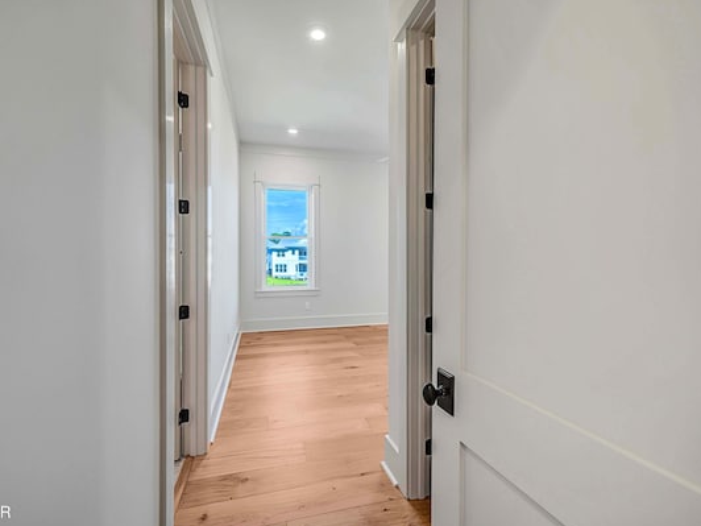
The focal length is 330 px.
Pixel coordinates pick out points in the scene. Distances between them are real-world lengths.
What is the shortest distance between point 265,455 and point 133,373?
1431 millimetres

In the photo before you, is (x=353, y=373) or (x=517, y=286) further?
(x=353, y=373)

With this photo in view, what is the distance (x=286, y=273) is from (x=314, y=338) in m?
1.14

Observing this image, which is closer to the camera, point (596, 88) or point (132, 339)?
point (596, 88)

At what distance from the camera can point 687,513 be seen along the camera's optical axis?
42 cm

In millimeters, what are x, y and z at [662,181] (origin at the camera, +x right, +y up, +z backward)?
(418, 111, -455)

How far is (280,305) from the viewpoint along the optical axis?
494 cm

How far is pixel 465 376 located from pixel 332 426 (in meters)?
1.79

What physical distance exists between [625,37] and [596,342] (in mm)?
457

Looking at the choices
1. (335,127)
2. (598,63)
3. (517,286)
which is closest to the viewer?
(598,63)

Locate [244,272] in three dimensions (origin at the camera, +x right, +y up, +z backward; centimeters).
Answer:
(-159, -13, -477)

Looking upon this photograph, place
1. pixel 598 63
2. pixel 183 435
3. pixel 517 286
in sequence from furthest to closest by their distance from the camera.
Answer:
pixel 183 435 → pixel 517 286 → pixel 598 63

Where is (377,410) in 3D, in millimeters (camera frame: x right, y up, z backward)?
(198, -1132, -2542)

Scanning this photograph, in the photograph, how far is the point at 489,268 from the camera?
2.43 feet

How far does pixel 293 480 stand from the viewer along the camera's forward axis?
5.75 feet

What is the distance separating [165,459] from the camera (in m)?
1.01

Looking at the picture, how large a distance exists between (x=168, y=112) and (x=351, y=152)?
432cm

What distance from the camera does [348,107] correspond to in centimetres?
346

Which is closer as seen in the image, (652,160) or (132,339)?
(652,160)

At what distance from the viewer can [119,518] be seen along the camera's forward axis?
2.44 ft

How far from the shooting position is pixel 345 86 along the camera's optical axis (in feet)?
9.87

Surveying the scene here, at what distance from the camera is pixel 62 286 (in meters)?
0.55

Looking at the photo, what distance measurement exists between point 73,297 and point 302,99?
321 cm
